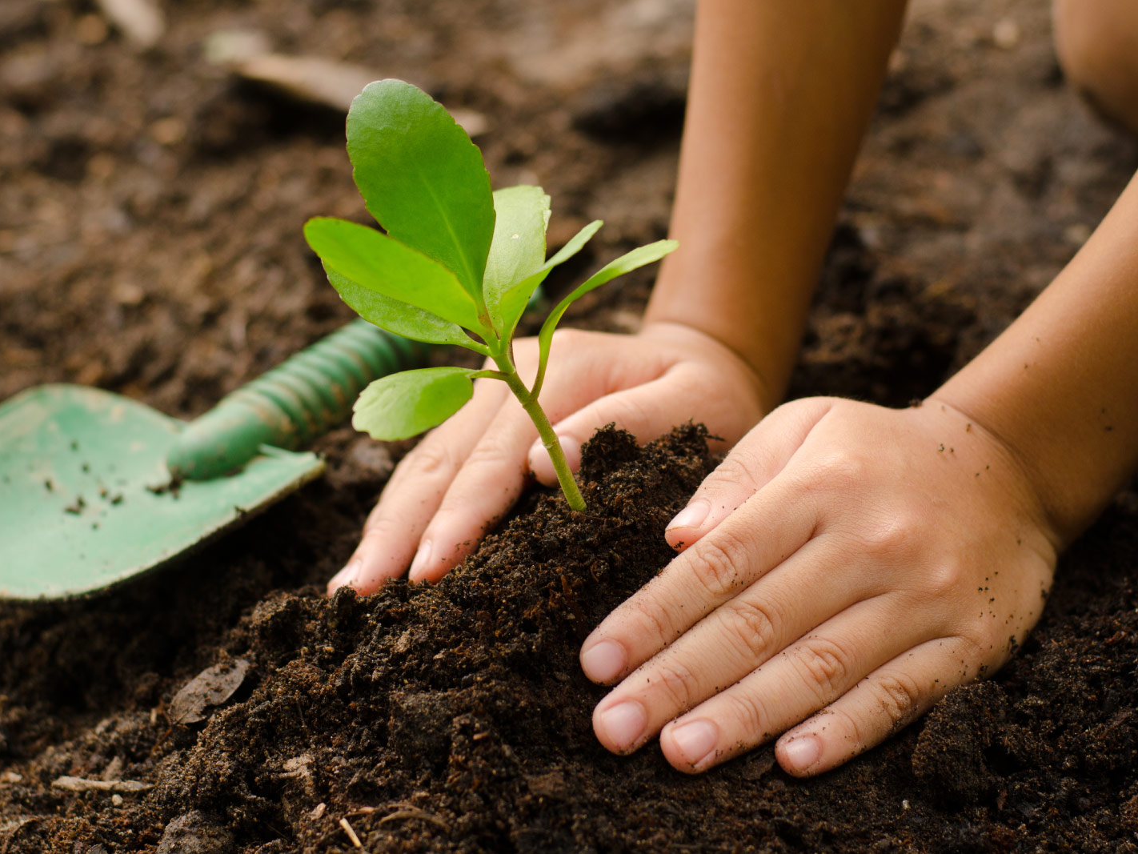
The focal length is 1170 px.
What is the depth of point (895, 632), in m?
0.298
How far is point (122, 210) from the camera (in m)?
0.600
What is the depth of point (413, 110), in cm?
25.3
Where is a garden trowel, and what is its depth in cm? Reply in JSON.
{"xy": [133, 472], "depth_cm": 40.7}
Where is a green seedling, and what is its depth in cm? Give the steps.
Pixel: (445, 262)
Opposite edges: (380, 80), (574, 507)
Size in the image = sqrt((574 - 380)^2 + (507 - 80)^2) = 469 px
Physical size: about 10.4 cm
Distance = focal length * physical size / size in the image = 1170 * 10.4 / 469 = 25.9 cm
